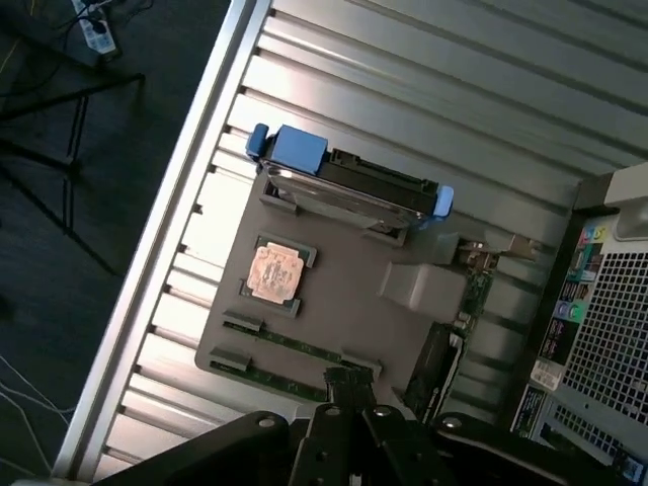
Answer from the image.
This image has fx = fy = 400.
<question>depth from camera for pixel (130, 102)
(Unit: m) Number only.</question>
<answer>1.21</answer>
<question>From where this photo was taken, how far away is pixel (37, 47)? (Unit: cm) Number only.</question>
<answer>122</answer>
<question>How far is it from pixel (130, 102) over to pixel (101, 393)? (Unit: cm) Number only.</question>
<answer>109</answer>
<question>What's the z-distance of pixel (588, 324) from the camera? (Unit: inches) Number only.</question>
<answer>12</answer>
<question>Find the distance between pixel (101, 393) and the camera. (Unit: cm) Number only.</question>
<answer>37</answer>
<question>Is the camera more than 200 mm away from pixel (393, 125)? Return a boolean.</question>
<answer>True</answer>
